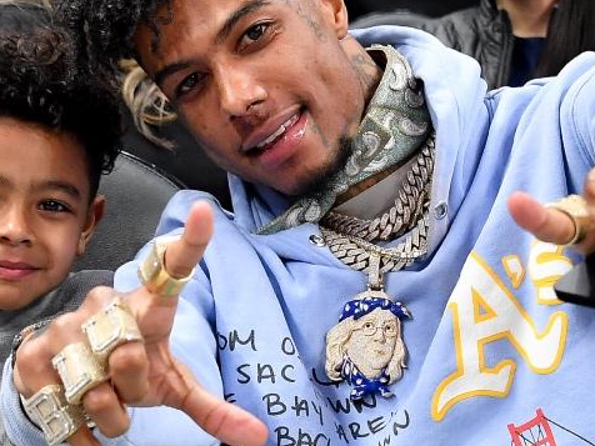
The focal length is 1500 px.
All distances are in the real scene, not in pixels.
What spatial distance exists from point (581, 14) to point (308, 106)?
1.04 metres

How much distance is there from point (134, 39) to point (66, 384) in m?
0.47

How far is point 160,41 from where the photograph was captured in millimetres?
1463

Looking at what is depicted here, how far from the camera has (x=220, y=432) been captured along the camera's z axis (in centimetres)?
115

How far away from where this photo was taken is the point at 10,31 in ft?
6.06

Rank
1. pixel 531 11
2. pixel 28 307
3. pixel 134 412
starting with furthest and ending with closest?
pixel 531 11
pixel 28 307
pixel 134 412

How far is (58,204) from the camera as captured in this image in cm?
167

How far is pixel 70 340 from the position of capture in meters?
1.16

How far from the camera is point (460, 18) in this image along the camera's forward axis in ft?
9.69

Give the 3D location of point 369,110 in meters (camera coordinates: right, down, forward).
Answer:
(0.07, -0.11, 1.50)

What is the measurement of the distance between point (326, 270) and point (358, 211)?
73 millimetres

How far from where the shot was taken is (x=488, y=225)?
4.59ft

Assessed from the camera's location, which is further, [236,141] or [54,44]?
[54,44]

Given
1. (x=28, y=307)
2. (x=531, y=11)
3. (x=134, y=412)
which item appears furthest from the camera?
(x=531, y=11)

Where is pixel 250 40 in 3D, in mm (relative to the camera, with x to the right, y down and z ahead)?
(-46, -177, 1462)

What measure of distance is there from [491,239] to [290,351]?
217 millimetres

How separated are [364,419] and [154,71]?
399mm

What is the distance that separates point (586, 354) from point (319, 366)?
257 mm

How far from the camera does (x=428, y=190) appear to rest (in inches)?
57.9

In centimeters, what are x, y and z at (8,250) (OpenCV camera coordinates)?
(-32, 3, 162)

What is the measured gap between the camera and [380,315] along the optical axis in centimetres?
142

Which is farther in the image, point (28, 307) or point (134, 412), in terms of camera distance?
point (28, 307)
